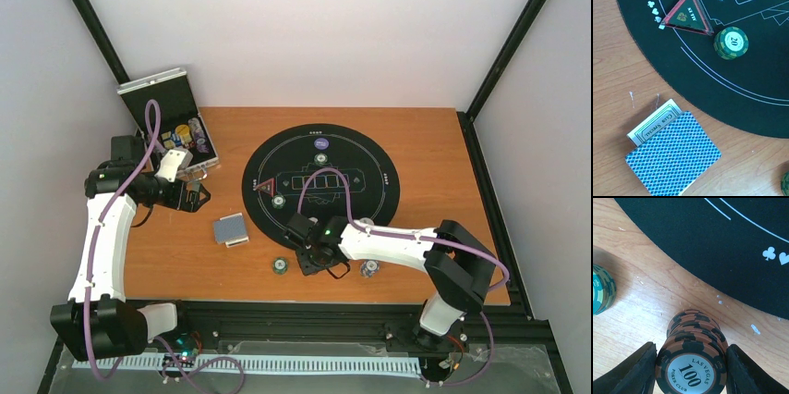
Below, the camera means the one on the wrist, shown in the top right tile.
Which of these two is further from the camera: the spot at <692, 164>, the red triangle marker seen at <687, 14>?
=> The red triangle marker seen at <687, 14> is the farther one.
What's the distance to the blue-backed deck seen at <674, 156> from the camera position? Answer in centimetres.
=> Depth: 27.7 centimetres.
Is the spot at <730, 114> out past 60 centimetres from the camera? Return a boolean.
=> false
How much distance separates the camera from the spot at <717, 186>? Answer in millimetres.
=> It's 322 millimetres away.
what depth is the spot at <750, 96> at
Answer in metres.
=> About 0.362 metres.
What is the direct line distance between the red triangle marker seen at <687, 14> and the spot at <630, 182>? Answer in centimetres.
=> About 22.1 centimetres apart.
